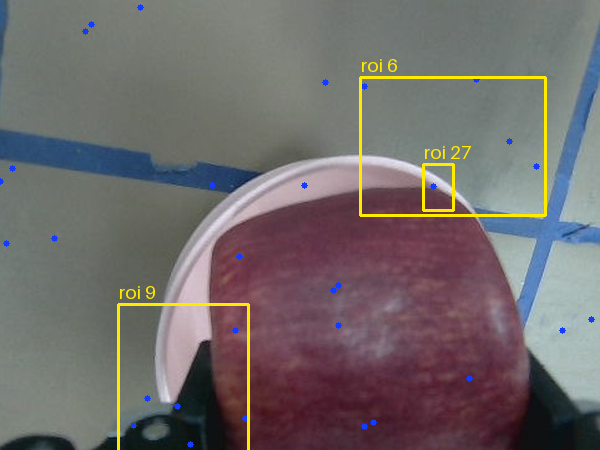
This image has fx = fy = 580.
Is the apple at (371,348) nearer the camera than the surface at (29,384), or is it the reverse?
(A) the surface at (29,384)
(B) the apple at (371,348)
B

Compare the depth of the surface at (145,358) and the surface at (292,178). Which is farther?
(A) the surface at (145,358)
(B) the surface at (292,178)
A

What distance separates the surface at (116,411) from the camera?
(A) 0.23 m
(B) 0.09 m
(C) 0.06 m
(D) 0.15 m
A

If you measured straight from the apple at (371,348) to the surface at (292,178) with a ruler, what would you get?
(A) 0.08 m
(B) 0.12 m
A

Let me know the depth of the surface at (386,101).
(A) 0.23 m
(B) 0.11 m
A

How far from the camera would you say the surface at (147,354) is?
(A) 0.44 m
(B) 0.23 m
B

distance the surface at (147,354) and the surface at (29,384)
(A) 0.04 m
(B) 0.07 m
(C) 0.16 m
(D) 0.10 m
A

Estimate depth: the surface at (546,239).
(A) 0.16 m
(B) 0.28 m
B

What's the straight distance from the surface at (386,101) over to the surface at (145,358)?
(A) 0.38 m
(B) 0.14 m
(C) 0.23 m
B

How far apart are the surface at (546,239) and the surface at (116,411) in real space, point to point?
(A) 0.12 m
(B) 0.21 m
B

